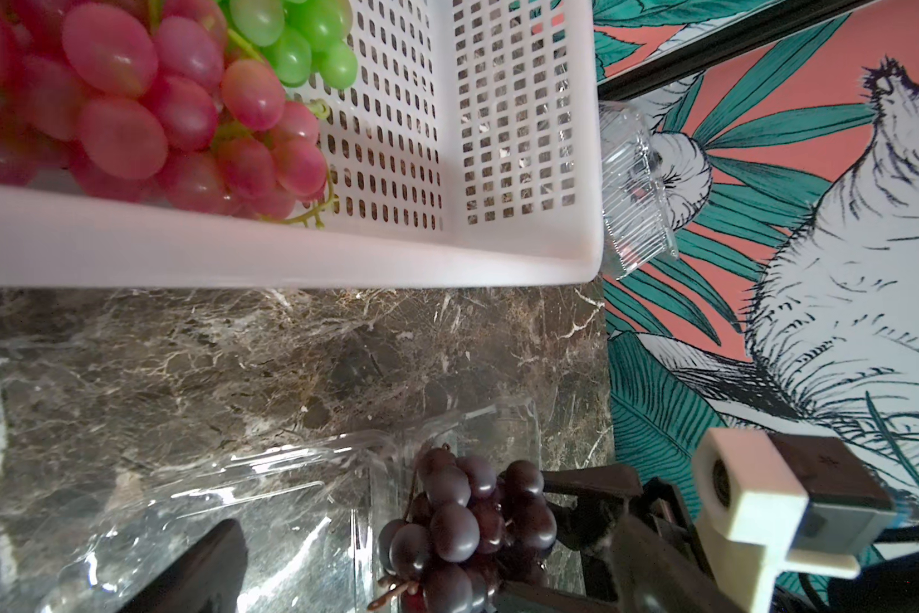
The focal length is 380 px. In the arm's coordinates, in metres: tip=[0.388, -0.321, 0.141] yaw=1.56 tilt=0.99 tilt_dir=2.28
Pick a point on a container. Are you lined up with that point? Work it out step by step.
Container: pixel (313, 497)
Where the gripper would land, going straight down: (231, 463)
Gap right in the picture ≈ 0.043 m
Gap up in the picture ≈ -0.025 m
Picture right, in the arm's axes = (cos(yaw), sin(yaw)) = (cos(1.56), sin(1.56)) = (0.011, 1.000)
Picture up, in the arm's axes = (-sin(yaw), cos(yaw)) = (-1.000, 0.011)
Move = gap right × picture right + gap up × picture up = 0.043 × (0.011, 1.000) + (-0.025) × (-1.000, 0.011) = (0.025, 0.043) m
Goal = tip + move = (0.388, -0.321) + (0.025, 0.043) = (0.413, -0.278) m
Distance to move = √(0.025² + 0.043²) = 0.050 m
Lined up (within 0.02 m)? 0.050 ≥ 0.02, so no
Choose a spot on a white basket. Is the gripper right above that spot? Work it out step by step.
White basket: pixel (461, 147)
Where the gripper would land, going straight down: (231, 463)
Gap right in the picture ≈ 0.149 m
Gap up in the picture ≈ 0.200 m
Picture right, in the arm's axes = (cos(yaw), sin(yaw)) = (cos(1.56), sin(1.56)) = (0.011, 1.000)
Picture up, in the arm's axes = (-sin(yaw), cos(yaw)) = (-1.000, 0.011)
Move = gap right × picture right + gap up × picture up = 0.149 × (0.011, 1.000) + 0.200 × (-1.000, 0.011) = (-0.198, 0.151) m
Goal = tip + move = (0.388, -0.321) + (-0.198, 0.151) = (0.190, -0.170) m
Distance to move = √((-0.198)² + 0.151²) = 0.249 m
Lined up (within 0.02 m)? 0.249 ≥ 0.02, so no
